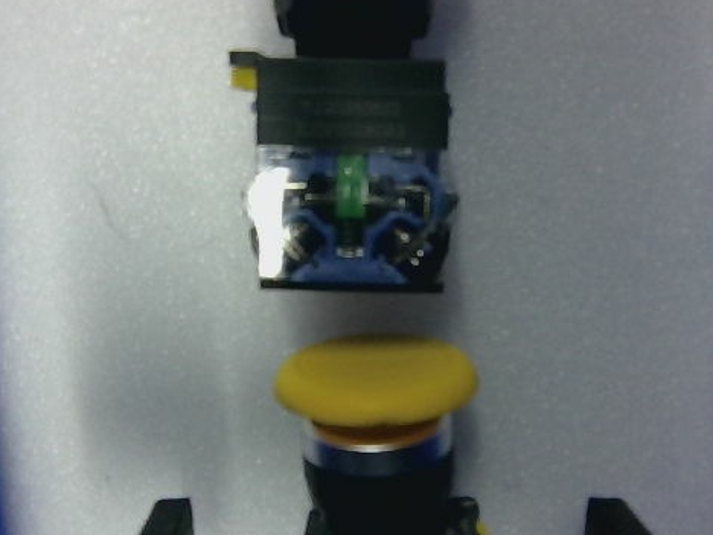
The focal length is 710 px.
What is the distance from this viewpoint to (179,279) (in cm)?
15.3

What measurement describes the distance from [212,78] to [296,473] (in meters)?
0.09

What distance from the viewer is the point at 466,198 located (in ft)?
0.49

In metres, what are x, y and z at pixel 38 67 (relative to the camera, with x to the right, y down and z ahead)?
(-0.066, -0.042, 0.146)

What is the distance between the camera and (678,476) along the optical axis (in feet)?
0.52

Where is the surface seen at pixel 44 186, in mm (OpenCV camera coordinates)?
(-66, -17, 149)

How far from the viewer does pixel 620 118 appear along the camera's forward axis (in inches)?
5.82

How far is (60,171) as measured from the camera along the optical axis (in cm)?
14.9

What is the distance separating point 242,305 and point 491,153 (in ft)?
0.20

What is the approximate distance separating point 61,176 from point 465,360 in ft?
0.31

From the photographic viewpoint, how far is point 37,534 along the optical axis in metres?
0.16

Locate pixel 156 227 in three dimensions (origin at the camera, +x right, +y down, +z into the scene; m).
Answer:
(-0.043, -0.009, 0.151)

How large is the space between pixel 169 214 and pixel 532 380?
3.42 inches

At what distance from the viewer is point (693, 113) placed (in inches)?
5.80

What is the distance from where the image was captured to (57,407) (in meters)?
0.16

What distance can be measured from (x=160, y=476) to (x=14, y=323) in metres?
0.05

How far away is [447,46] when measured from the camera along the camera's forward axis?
146 millimetres

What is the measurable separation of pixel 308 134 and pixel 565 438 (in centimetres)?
9.1
